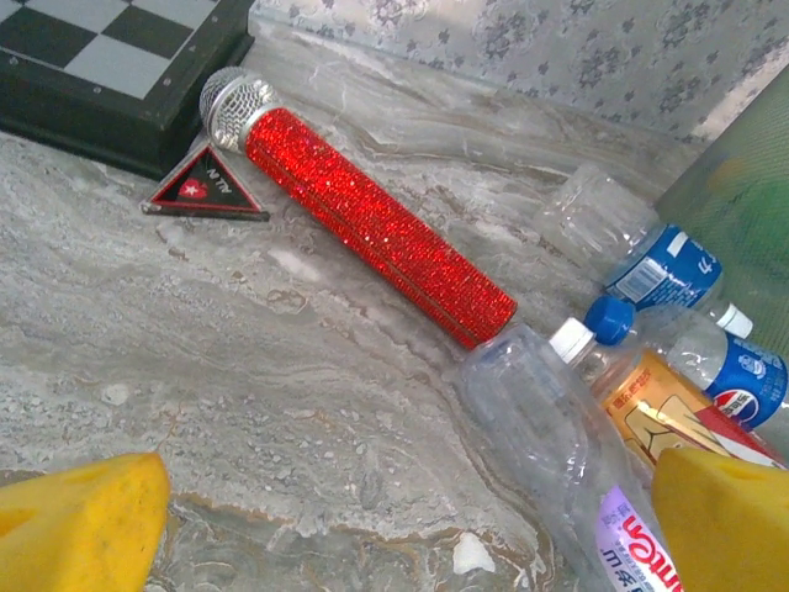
### Q: lateral offset of the small triangular tag at (207, 190) from the end effector's fingertips. Answer in centimetres. Tell me briefly.
Close to 11.7 centimetres left.

### Looking down the gripper's axis, how far ahead of the tips is the small triangular tag at (207, 190)? Answer in centimetres. Tell me briefly.
The small triangular tag at (207, 190): 21.1 centimetres.

